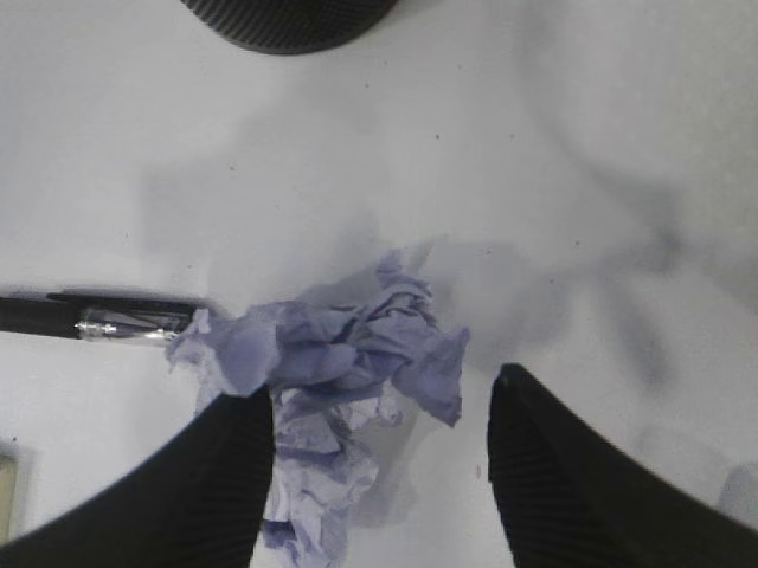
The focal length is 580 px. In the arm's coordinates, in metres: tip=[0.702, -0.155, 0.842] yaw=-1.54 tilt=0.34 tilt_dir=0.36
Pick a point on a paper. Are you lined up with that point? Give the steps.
Paper: at (344, 391)
Going straight down, the gripper lands at: (382, 359)
Gap right in the image ≈ -0.009 m
Gap up in the image ≈ -0.007 m
Image right, in the arm's axes = (cos(yaw), sin(yaw)) = (cos(-1.54), sin(-1.54)) = (0.031, -1.000)
Image up, in the arm's axes = (-sin(yaw), cos(yaw)) = (1.000, 0.031)
Move = gap right · image right + gap up · image up = -0.009 · (0.031, -1.000) + (-0.007) · (1.000, 0.031) = (-0.007, 0.009) m
New position = tip + move = (0.702, -0.155) + (-0.007, 0.009) = (0.695, -0.146) m
Length of the move = √((-0.007)² + 0.009²) = 0.011 m
Lined up (within 0.02 m)? 0.011 < 0.02, so yes
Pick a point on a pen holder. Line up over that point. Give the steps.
Pen holder: at (267, 26)
Going straight down, the gripper lands at: (382, 359)
Gap right in the image ≈ -0.030 m
Gap up in the image ≈ 0.081 m
Image right, in the arm's axes = (cos(yaw), sin(yaw)) = (cos(-1.54), sin(-1.54)) = (0.031, -1.000)
Image up, in the arm's axes = (-sin(yaw), cos(yaw)) = (1.000, 0.031)
Move = gap right · image right + gap up · image up = -0.030 · (0.031, -1.000) + 0.081 · (1.000, 0.031) = (0.080, 0.033) m
New position = tip + move = (0.702, -0.155) + (0.080, 0.033) = (0.782, -0.122) m
Length of the move = √(0.080² + 0.033²) = 0.087 m
Lined up before the move (within 0.02 m)? 0.087 ≥ 0.02, so no
